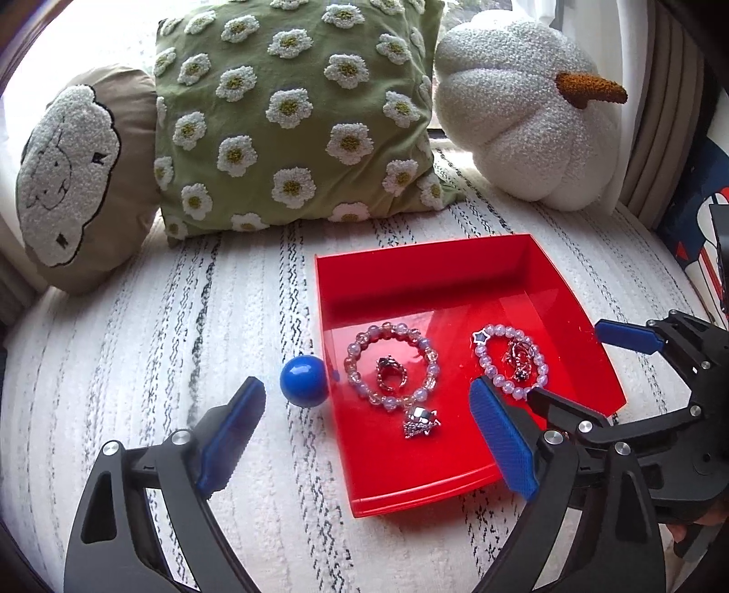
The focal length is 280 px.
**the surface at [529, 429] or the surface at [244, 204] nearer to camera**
The surface at [529, 429].

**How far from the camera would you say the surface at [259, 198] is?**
26.7 centimeters.

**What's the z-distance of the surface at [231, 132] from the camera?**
22.6 centimeters.

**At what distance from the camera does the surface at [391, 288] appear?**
24.0 centimeters.

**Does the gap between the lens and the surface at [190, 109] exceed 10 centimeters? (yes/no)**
Yes.

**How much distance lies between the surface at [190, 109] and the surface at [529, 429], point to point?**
38.1 centimeters.

